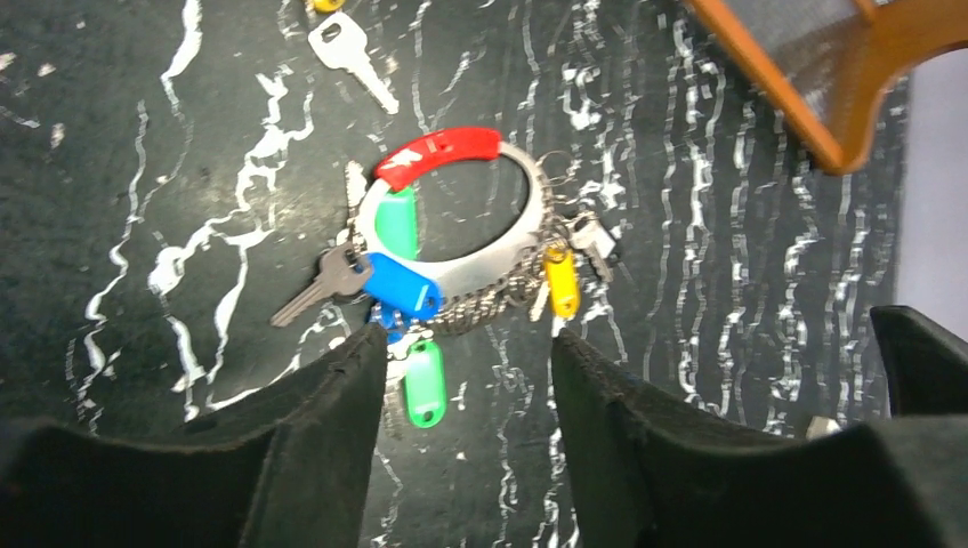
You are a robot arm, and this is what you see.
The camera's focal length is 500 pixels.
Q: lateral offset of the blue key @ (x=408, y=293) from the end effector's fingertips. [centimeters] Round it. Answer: 3 centimeters left
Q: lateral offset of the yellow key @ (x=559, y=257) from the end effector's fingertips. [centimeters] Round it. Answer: 6 centimeters right
